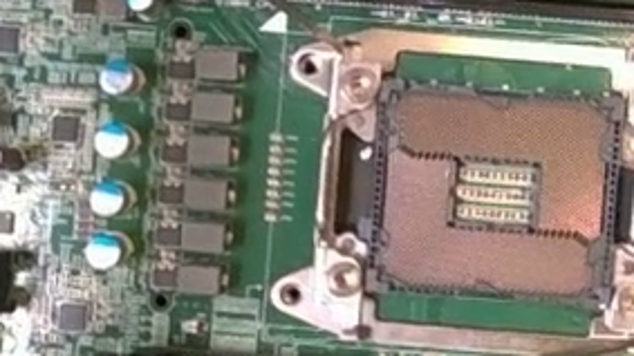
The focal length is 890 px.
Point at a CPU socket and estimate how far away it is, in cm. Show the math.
Pixel: (502, 189)
Opposite edges: (481, 351), (505, 40)
Size in the image = √((505 - 481)² + (351 - 40)²) = 312 px
Physical size ≈ 7.6 cm
Depth = focal length × physical size / size in the image = 890 × 7.6 / 312 = 21.7 cm
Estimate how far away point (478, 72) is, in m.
0.22
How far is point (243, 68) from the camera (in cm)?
21.5
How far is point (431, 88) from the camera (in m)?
0.21
